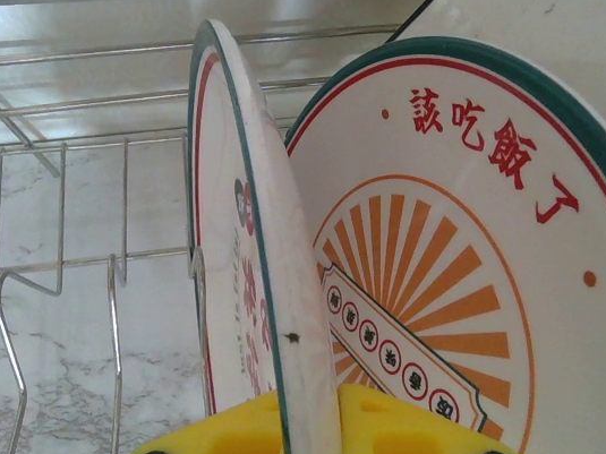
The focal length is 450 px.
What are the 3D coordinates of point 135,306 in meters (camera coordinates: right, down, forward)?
(-0.087, 0.041, 0.235)

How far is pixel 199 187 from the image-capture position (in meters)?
0.182

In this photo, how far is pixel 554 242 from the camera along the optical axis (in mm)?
95

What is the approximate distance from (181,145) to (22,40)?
0.296ft

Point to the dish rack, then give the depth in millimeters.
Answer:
(63, 152), 243 millimeters

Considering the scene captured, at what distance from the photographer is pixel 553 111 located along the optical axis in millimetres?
88

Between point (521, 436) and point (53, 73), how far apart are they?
22.4 cm

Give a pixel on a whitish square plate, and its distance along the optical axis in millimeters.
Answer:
[572, 17], 107 millimeters

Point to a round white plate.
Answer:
(261,277)

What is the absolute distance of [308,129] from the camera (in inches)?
6.82

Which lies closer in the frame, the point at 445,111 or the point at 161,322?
the point at 445,111

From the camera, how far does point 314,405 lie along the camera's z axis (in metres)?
0.058

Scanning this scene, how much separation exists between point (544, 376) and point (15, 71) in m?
0.230

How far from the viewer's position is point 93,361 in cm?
22.7

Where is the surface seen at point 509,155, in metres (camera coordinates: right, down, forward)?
(0.049, -0.017, 0.104)

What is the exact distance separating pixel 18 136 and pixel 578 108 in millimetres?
252

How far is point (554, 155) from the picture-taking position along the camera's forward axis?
0.091 m

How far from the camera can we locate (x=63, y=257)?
0.793ft

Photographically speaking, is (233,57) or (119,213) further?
(119,213)

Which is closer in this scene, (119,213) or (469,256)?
(469,256)
